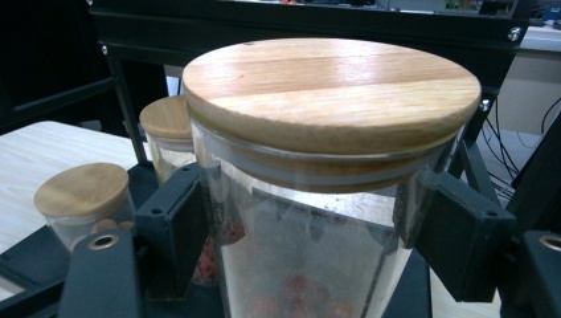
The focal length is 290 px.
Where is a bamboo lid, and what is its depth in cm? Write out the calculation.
Pixel: (335, 96)
Edges: (187, 96), (479, 96)
Span in the image = 479 − 187 = 292 px
Real span ≈ 5.5 cm
Distance from the camera = focal length × real span ÷ span in the image = 290 × 5.5 ÷ 292 = 5.5 cm
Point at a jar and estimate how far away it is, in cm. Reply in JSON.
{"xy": [82, 200], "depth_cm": 22.4}
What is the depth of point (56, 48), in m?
1.17
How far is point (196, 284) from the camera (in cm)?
26.3
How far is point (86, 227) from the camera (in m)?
0.23
